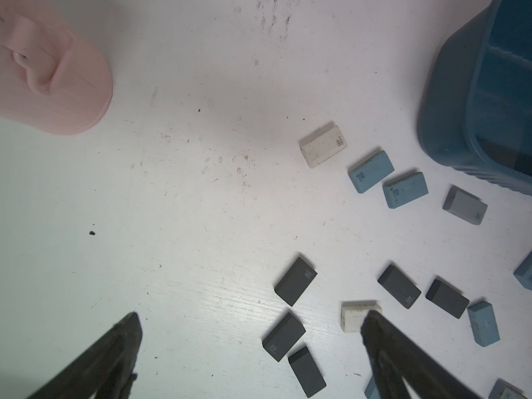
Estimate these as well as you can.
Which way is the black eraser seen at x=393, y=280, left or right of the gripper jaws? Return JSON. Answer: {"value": "right"}
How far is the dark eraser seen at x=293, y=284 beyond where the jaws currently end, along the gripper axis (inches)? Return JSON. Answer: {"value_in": 4.4}
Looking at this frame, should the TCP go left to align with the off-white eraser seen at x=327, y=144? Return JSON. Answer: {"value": false}
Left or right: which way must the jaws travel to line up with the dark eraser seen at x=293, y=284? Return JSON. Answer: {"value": "right"}
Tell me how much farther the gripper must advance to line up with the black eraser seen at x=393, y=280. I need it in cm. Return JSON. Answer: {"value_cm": 12.3}
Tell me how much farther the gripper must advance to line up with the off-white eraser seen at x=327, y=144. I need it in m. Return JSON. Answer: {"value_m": 0.172}
